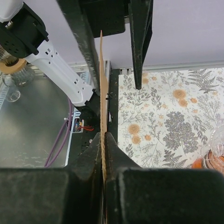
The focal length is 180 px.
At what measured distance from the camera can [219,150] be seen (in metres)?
0.413

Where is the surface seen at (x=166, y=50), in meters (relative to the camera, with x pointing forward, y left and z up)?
(0.771, -0.228, 0.258)

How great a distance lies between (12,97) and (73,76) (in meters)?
0.447

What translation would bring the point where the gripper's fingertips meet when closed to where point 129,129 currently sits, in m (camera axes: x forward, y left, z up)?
(0.486, -0.066, -0.038)

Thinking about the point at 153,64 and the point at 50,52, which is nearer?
the point at 50,52

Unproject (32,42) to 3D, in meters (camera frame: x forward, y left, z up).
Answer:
(0.394, 0.175, 0.153)

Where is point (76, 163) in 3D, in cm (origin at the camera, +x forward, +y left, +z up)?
(8.4, 1.7, -2.4)

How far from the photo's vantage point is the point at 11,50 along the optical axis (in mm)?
396

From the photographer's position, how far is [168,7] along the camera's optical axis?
0.623 metres

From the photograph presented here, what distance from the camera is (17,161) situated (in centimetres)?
61.9

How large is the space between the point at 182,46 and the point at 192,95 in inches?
8.66

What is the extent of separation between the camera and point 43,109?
0.729m

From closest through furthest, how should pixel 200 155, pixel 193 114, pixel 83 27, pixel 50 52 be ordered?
pixel 83 27, pixel 50 52, pixel 200 155, pixel 193 114

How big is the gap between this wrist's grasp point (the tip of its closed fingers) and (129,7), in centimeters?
11.6

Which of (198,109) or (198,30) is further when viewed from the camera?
(198,30)

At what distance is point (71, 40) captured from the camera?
74.4 centimetres

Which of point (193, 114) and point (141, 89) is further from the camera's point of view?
point (141, 89)

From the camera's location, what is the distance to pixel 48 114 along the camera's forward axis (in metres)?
0.712

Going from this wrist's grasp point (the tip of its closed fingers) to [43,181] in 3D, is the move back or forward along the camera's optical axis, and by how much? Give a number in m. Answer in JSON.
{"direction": "back", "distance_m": 0.118}

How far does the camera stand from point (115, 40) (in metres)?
0.738

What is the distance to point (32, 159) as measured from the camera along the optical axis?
2.021 feet

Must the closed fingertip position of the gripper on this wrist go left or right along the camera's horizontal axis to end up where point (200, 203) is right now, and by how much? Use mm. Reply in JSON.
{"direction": "right", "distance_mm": 21}

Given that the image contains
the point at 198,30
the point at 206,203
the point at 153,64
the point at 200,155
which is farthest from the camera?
the point at 153,64

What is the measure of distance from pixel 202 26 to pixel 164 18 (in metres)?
0.144

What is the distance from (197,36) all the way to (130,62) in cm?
28.1

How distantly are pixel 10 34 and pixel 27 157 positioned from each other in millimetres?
421

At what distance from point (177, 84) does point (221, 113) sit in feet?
0.605
